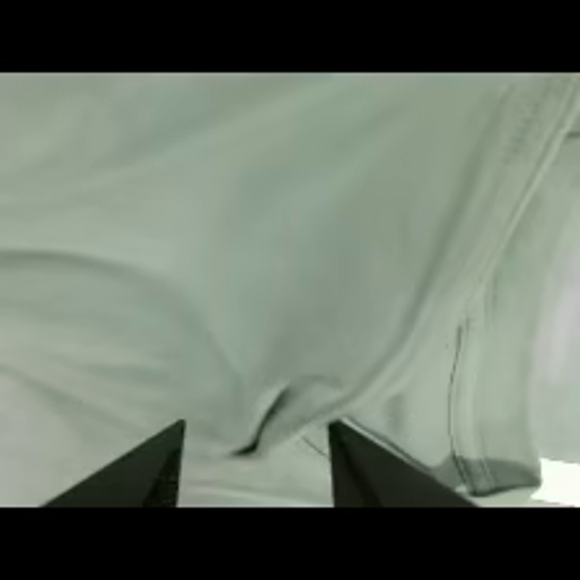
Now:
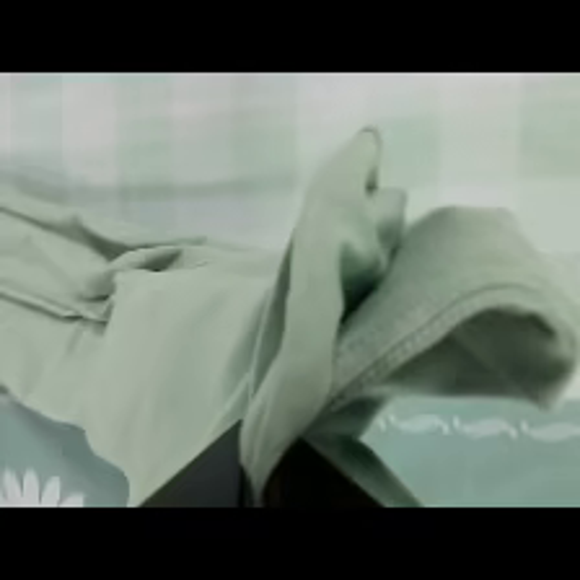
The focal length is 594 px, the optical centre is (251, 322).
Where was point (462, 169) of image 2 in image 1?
[480, 286]
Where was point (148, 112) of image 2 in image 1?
out of view
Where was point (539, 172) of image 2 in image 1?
out of view
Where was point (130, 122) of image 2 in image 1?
out of view
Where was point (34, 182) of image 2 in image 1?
out of view
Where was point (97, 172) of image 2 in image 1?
out of view
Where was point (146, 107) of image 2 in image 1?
out of view
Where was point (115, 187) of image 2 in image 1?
out of view
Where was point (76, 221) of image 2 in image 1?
out of view
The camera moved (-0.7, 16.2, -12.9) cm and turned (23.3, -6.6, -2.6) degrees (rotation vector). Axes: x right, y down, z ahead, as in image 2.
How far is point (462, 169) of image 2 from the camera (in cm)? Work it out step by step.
Match in image 1: (480, 286)
Lens distortion: small
With the camera's turn undone = (480, 286) rotated by (-23.3, 6.6, 2.6) degrees = (578, 556)
Disparity in y = 556 - 169 = 387 px
Pixels from centre = 556 - 322 = 234 px
Depth = (focal length * move down - pixels from centre * move ahead) / disparity = (594 * 16.2 - 234 * (-12.9)) / 387 = (9622.8 - (-3018.6)) / 387 = 12641.4 / 387 = 32.7 cm
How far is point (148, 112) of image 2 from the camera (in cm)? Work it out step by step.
Match in image 1: out of view, so can't triangulate
Depth by eye ~ 38.0 cm
